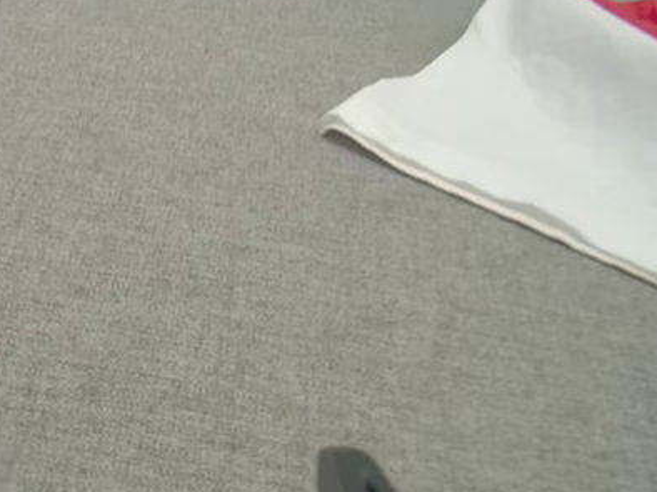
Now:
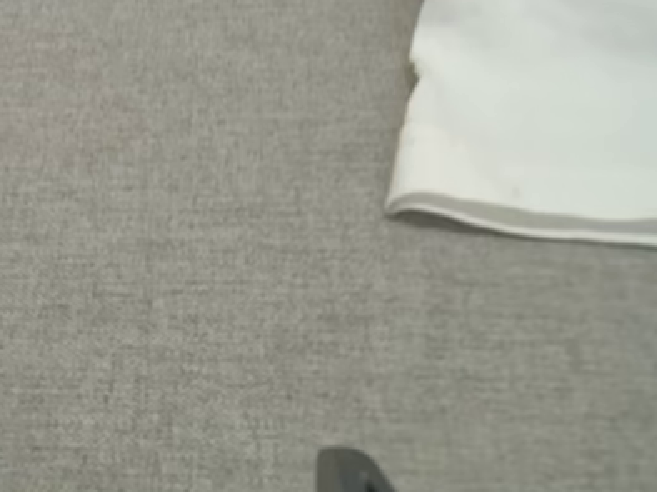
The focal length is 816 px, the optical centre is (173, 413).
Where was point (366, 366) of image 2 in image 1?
[388, 355]
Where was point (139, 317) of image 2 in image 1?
[223, 297]
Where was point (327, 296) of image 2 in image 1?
[364, 303]
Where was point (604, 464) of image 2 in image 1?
[552, 444]
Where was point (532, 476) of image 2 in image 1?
[501, 444]
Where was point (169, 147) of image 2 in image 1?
[250, 179]
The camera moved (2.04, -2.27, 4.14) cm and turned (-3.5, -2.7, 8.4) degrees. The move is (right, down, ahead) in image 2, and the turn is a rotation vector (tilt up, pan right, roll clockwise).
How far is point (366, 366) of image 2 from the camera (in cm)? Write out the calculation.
Same point in image 1: (388, 355)
Lens distortion: small
Without the rotation = (388, 355) rotated by (3.5, 2.7, -8.4) degrees = (417, 269)
Disparity in y = 269 - 366 = -97 px
Pixels from centre = 269 - 413 = -144 px
Depth = (focal length * move down - pixels from centre * move ahead) / disparity = (816 * (-2.27) - (-144) * 4.14) / (-97) = (-1852.32 - (-596.16)) / (-97) = -1256.16 / (-97) = 13.0 cm
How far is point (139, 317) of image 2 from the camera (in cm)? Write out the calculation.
Same point in image 1: (223, 297)
Lens distortion: small
Without the rotation = (223, 297) rotated by (3.5, 2.7, -8.4) degrees = (241, 236)
Disparity in x = 241 - 139 = 102 px
Pixels from centre = 241 - 173 = 68 px
Depth = (focal length * move right - pixels from centre * move ahead) / disparity = (816 * 2.04 - 68 * 4.14) / 102 = (1664.64 - 281.52) / 102 = 1383.12 / 102 = 13.6 cm
